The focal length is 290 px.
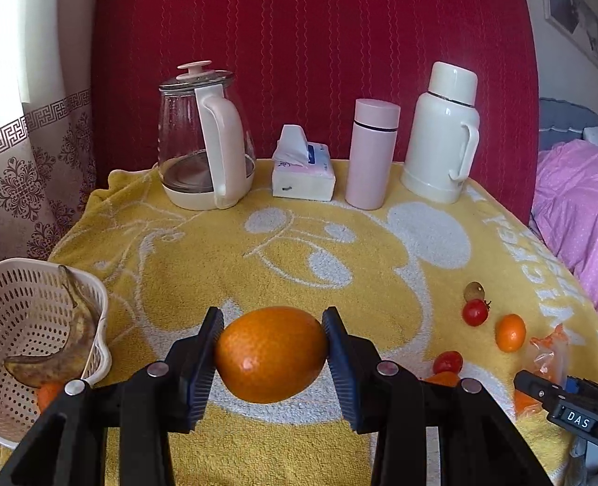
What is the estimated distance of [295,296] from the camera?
0.943 ft

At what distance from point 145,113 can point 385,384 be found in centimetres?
91.9

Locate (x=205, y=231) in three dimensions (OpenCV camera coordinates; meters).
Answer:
(-0.119, -0.014, 0.353)

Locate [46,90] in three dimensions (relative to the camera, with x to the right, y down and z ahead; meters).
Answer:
(-0.587, -0.370, 0.408)

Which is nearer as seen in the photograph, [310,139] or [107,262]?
[107,262]

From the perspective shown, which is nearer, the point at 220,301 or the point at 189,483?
the point at 189,483

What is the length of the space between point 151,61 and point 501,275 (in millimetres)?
981

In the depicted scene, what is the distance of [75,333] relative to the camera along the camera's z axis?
170 mm

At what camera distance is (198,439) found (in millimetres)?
163

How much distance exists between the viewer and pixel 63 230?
58.0 centimetres

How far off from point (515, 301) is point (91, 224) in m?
0.577

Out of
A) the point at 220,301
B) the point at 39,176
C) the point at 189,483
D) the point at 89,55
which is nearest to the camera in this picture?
the point at 189,483

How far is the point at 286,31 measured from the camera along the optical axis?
680 mm

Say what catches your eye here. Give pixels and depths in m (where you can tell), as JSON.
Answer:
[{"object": "tissue pack", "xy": [302, 170], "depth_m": 0.414}, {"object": "desk", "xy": [366, 474], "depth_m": 0.153}, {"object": "cream flask", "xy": [441, 132], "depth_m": 0.411}, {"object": "pink bottle", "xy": [370, 154], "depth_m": 0.382}, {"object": "browned banana", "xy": [78, 343], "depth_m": 0.168}, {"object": "glass kettle", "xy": [204, 146]}]

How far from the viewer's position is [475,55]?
750 millimetres

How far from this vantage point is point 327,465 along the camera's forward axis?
0.523ft

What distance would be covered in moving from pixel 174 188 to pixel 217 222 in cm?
8.9

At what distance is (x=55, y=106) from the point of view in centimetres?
45.1
